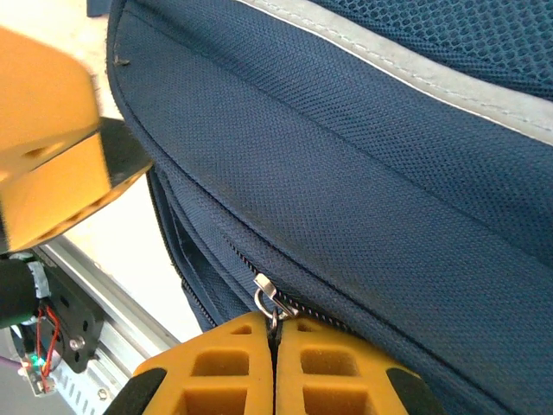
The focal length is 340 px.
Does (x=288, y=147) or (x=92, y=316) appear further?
(x=92, y=316)

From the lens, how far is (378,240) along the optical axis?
9.1 centimetres

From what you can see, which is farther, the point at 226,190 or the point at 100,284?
the point at 100,284

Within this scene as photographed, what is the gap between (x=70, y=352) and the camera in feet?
1.025

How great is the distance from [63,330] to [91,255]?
0.081 metres

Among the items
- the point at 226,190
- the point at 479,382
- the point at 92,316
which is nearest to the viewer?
the point at 479,382

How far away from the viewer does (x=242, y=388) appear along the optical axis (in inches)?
2.29

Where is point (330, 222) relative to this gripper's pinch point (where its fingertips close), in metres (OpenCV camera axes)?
(0.014, -0.031, 0.000)

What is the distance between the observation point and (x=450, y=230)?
95mm

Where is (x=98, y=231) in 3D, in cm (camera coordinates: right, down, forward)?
(-15.8, 2.2, 29.4)

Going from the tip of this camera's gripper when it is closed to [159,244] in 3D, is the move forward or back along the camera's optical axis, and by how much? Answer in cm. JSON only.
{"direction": "forward", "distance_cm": 16.4}

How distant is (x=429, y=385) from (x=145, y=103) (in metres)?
0.118

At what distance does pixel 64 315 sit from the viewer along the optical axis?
12.28 inches

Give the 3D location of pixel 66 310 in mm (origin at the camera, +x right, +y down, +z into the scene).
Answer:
(-195, 96, 309)

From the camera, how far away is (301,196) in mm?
98

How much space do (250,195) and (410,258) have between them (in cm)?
4.8

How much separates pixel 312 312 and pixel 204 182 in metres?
0.048

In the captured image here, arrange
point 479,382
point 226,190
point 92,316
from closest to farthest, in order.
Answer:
point 479,382, point 226,190, point 92,316

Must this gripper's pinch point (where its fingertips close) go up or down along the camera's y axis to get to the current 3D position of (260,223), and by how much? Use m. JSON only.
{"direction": "up", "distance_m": 0.031}

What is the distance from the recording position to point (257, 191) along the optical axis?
0.099 meters

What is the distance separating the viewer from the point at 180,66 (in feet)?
0.397

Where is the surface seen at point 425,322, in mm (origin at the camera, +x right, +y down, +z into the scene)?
(35, 27, 79)

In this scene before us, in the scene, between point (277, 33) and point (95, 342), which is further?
point (95, 342)

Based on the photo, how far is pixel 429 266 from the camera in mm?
88

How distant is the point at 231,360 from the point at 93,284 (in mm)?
276

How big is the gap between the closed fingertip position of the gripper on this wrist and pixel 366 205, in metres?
0.043
